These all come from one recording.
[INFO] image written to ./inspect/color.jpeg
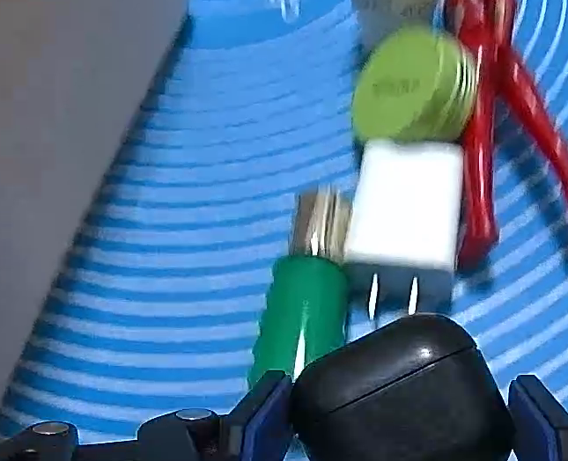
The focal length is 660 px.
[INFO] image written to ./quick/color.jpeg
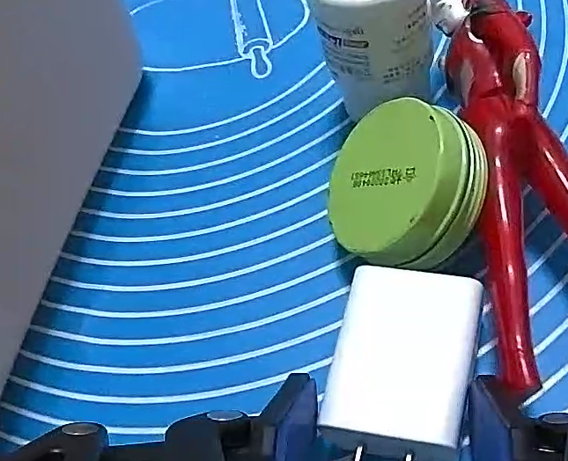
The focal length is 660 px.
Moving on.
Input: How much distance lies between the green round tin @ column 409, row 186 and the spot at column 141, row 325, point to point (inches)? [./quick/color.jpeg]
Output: 3.9in
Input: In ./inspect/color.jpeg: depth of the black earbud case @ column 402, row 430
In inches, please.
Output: 4.9in
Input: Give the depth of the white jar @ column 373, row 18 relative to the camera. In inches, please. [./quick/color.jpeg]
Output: 7.3in
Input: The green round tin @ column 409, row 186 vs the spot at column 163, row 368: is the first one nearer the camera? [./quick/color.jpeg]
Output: yes
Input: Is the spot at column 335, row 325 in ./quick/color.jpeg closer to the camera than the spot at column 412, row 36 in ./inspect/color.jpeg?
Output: yes
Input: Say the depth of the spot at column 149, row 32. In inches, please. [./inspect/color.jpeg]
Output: 10.6in
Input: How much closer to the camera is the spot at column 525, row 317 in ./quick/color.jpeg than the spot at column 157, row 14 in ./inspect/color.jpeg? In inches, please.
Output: 4.5in
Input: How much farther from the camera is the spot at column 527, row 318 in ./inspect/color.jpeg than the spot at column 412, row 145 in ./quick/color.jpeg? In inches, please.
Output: 1.1in
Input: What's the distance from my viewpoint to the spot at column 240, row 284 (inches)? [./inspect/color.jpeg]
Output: 9.0in
